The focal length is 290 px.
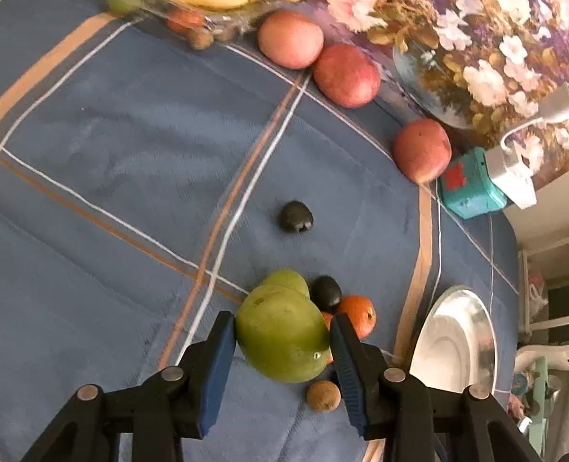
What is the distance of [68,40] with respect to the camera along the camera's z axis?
17.0 cm

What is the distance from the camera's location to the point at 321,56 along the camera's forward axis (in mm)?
275

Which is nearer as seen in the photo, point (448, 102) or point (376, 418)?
point (376, 418)

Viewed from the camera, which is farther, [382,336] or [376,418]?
[382,336]

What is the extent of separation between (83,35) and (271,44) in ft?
0.632

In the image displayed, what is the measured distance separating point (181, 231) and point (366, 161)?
205mm

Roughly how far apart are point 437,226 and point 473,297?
10.1 centimetres

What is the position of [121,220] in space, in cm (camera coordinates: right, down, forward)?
(-10.5, -0.7, 16.7)

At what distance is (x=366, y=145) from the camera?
306 millimetres

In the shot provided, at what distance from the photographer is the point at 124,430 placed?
0.057 m

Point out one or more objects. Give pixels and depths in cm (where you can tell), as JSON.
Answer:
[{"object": "blue checked tablecloth", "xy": [62, 174], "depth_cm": 15.2}, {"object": "clear plastic tray", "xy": [227, 16]}, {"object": "flower painting", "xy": [464, 4]}]

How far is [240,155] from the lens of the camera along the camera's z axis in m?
0.225

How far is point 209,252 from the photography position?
19.2 cm

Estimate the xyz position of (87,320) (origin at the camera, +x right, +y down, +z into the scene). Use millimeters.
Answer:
(-119, 53, 140)

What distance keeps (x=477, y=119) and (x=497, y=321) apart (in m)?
0.329

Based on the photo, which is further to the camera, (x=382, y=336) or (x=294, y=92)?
(x=294, y=92)

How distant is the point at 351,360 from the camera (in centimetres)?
8.2

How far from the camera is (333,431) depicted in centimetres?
19.5
